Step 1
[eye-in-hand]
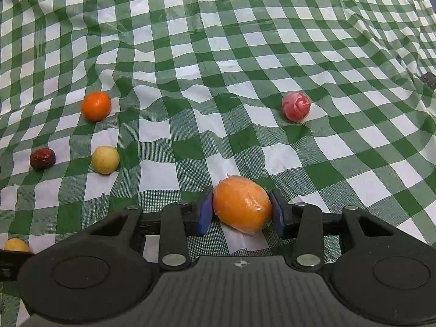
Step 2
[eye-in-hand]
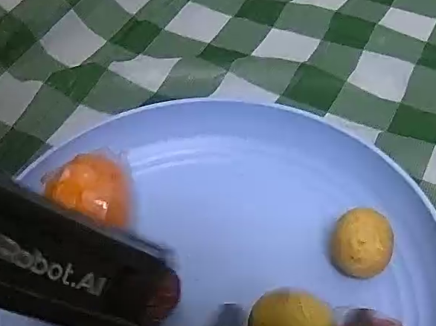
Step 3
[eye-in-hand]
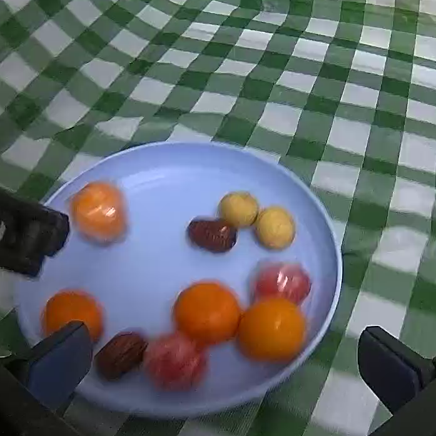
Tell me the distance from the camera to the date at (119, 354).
around 9.4 in
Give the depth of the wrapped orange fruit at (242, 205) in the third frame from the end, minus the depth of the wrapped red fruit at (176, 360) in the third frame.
-4.5 in
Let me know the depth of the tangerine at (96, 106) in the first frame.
around 8.2 in
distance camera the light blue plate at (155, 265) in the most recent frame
around 11.5 in
